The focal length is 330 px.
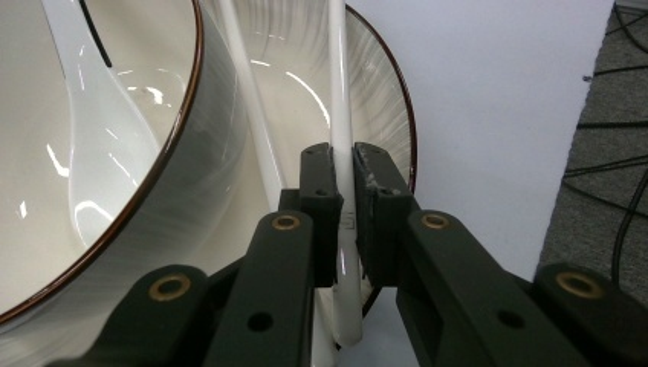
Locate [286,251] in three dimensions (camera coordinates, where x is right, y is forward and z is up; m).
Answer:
(-0.007, 0.065, -0.013)

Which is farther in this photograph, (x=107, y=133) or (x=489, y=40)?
(x=489, y=40)

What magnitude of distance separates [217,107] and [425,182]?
0.086m

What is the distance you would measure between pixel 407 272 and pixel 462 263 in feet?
0.057

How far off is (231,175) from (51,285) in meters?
0.048

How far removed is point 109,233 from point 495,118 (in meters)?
0.138

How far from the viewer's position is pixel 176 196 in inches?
2.87

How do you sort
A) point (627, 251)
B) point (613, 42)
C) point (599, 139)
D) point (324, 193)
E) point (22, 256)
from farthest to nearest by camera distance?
point (613, 42), point (599, 139), point (627, 251), point (22, 256), point (324, 193)

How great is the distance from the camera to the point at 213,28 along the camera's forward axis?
0.084 meters

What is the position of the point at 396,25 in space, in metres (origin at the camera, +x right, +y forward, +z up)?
(0.036, 0.162, 0.077)

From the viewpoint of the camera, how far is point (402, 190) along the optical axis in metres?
0.081

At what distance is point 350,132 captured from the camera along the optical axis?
0.119 m

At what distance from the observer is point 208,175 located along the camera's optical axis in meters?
0.082

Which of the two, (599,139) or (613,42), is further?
(613,42)

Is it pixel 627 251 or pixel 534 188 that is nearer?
pixel 534 188

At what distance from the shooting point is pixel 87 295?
6.9 centimetres

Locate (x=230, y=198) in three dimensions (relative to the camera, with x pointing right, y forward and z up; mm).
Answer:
(-28, 102, -5)

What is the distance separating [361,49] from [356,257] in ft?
0.266

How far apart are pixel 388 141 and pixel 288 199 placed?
0.141ft

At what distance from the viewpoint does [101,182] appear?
116 millimetres

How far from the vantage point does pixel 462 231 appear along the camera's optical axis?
7.1 centimetres

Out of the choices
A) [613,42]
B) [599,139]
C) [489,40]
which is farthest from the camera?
[613,42]

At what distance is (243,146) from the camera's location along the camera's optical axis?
10.3 cm
